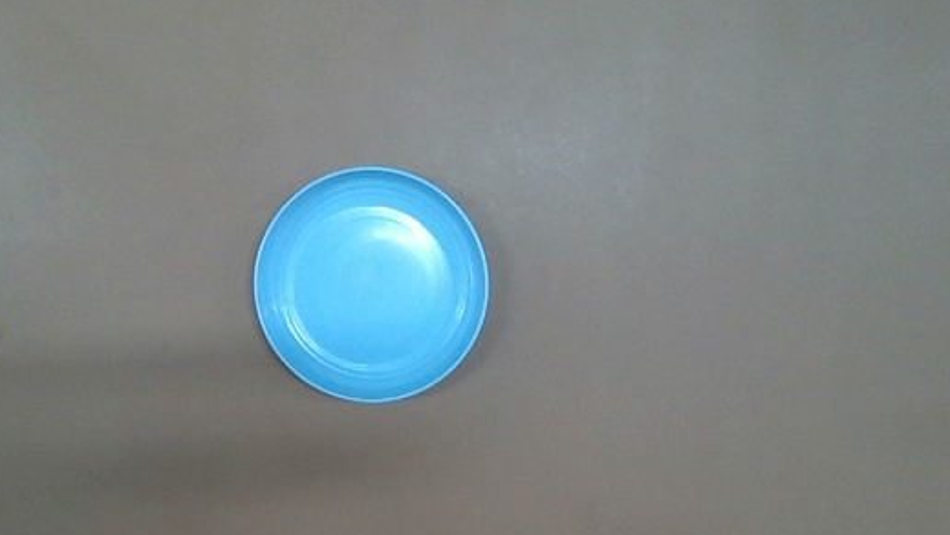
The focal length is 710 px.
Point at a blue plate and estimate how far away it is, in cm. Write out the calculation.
Location: (370, 266)
Endpoints: (371, 167), (371, 402)
Apparent span = 402 - 167 = 235 px
True span ≈ 19.6 cm
Depth = focal length * true span / apparent span = 710 * 19.6 / 235 = 59.2 cm
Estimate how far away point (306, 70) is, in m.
0.585
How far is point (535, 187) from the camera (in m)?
0.597
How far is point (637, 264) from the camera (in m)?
0.606
